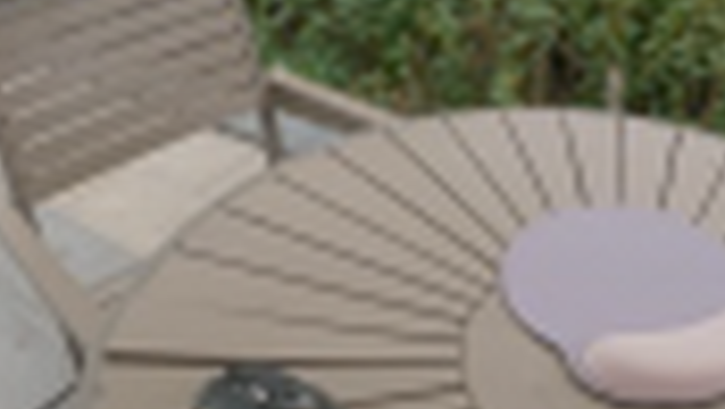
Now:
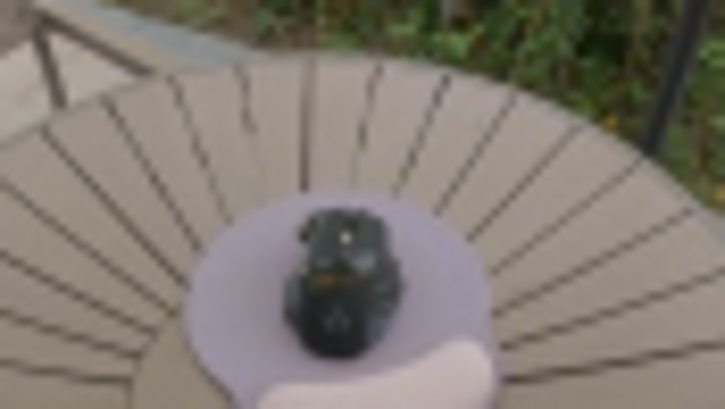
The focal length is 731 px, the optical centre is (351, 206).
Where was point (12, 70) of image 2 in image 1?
[192, 159]
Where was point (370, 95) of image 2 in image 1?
[620, 142]
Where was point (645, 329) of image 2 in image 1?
out of view
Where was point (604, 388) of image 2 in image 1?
out of view
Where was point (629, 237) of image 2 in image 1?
out of view
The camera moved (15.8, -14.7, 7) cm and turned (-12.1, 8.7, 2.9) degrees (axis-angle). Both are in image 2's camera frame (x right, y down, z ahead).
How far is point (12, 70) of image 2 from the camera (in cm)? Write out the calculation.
Match in image 1: (192, 159)
Lens distortion: too large to triangulate
Depth ≈ 206.4 cm
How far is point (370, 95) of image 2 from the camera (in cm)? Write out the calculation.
Match in image 1: (620, 142)
Lens distortion: too large to triangulate
Depth ≈ 73.1 cm
